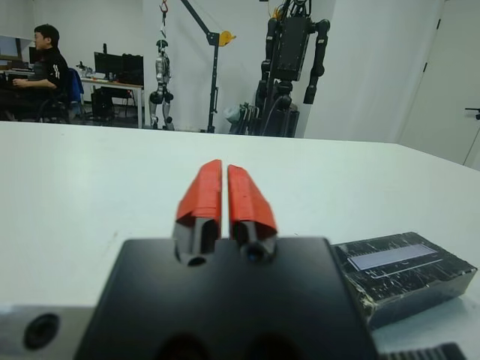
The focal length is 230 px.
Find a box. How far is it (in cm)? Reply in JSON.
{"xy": [400, 275], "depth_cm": 15.6}
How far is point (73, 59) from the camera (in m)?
3.474
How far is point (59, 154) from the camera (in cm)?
42.1
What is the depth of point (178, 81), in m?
2.774
